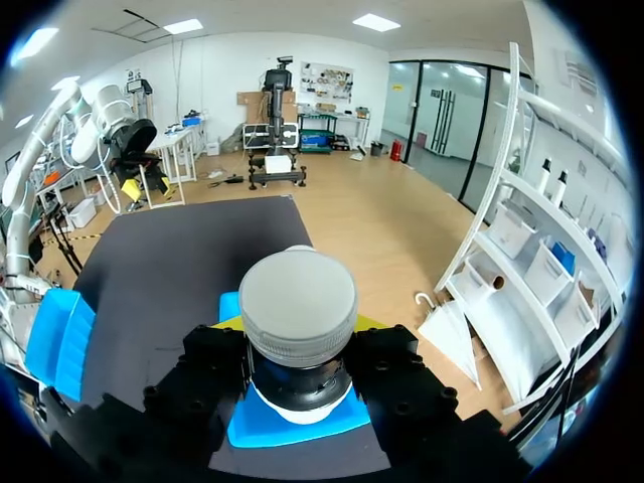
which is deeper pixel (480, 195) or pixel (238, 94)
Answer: pixel (238, 94)
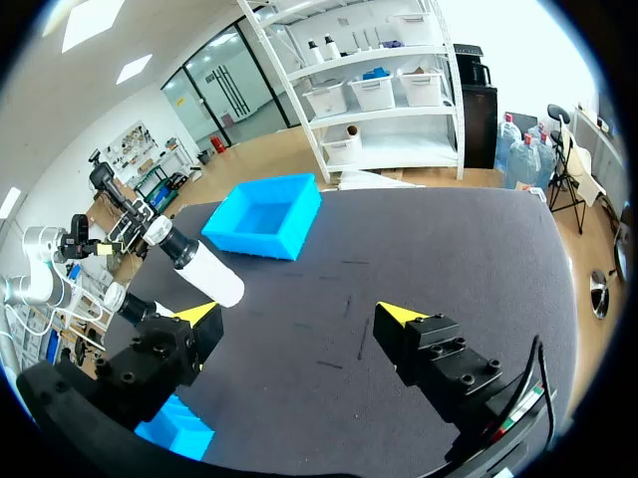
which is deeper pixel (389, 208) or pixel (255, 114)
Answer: pixel (255, 114)
